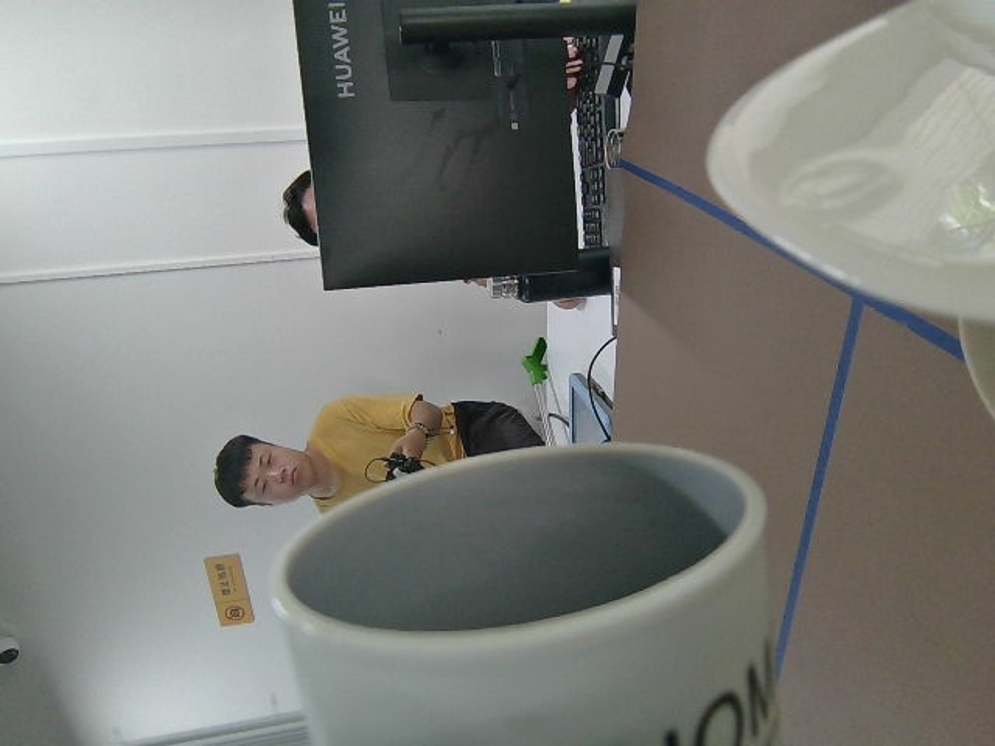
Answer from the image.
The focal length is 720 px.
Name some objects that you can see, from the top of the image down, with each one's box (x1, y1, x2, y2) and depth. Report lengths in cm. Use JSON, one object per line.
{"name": "black computer monitor", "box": [294, 0, 578, 289], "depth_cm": 85.5}
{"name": "black bottle", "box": [491, 247, 613, 303], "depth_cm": 102.3}
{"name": "green plastic object", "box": [522, 337, 547, 385], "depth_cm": 167.4}

